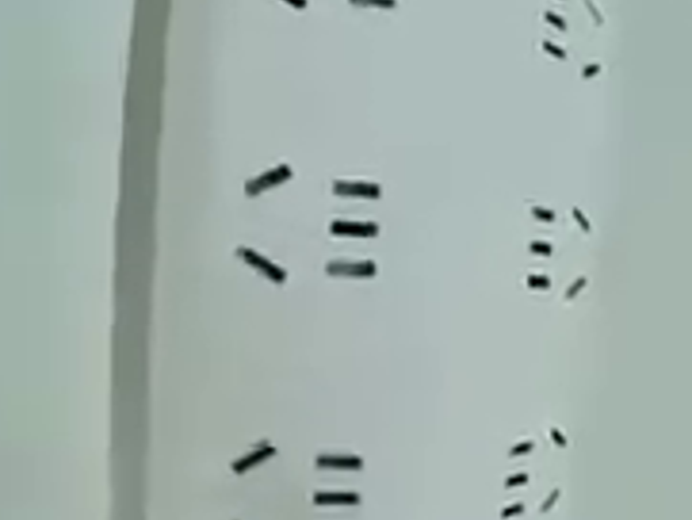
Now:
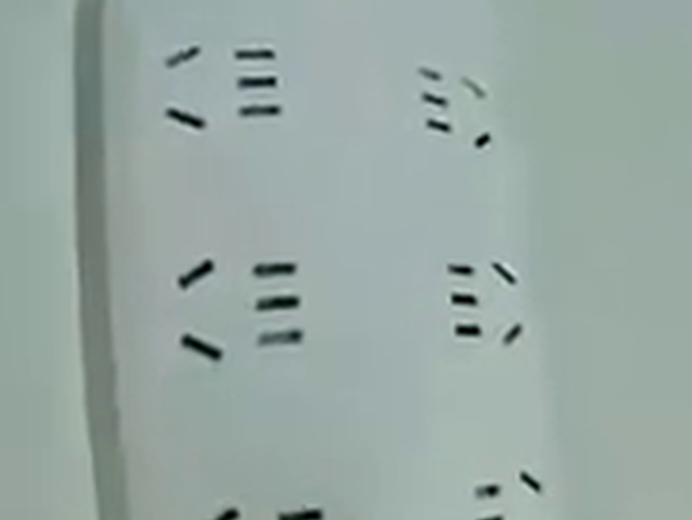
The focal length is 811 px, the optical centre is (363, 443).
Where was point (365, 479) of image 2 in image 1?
[409, 430]
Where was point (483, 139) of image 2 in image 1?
[592, 69]
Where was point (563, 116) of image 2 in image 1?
[656, 40]
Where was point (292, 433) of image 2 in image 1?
[346, 373]
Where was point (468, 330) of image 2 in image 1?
[537, 281]
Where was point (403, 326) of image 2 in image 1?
[476, 271]
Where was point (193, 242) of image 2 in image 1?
[270, 142]
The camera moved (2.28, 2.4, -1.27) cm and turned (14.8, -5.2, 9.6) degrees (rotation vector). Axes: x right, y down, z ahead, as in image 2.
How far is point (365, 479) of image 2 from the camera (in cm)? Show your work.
Match in image 1: (409, 430)
Lens distortion: small
Without the rotation = (409, 430) rotated by (-14.8, 5.2, -9.6) degrees = (501, 629)
Shift in y = 629 - 479 = 150 px
Pixels from centre = 629 - 443 = 186 px
Depth = (focal length · move down - pixels from centre · move ahead) / shift = (811 · 2.4 - 186 · (-1.27)) / 150 = (1946.4 - (-236.22)) / 150 = 2182.62 / 150 = 14.6 cm
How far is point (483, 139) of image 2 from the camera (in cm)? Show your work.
Match in image 1: (592, 69)
Lens distortion: too large to triangulate
Estimated depth ≈ 16.9 cm
